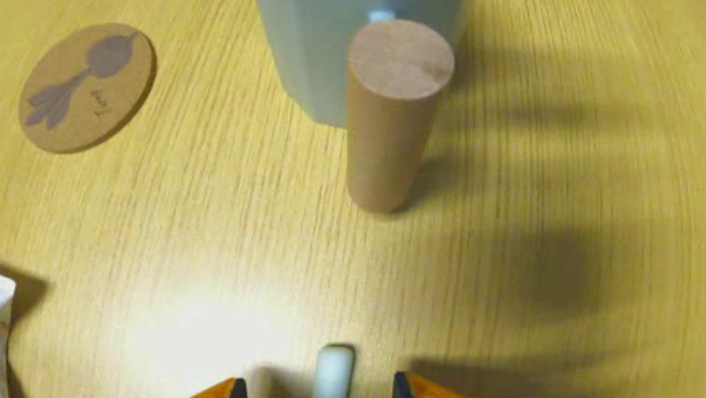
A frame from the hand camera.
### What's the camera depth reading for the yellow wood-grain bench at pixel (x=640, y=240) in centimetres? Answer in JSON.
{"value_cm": 16.8}

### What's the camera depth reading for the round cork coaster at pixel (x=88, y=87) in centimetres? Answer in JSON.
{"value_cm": 18.9}

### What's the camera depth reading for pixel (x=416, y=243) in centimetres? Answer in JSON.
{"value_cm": 16.9}

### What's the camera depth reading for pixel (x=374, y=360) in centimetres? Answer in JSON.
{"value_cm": 15.6}

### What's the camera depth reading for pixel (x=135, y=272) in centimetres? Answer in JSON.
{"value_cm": 16.6}

